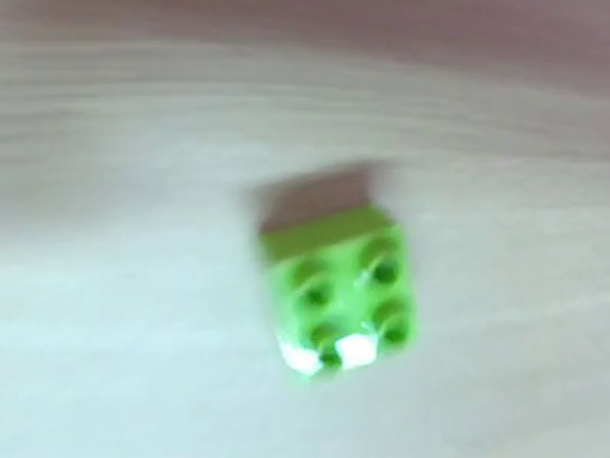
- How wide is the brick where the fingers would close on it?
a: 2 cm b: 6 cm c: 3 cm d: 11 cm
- c
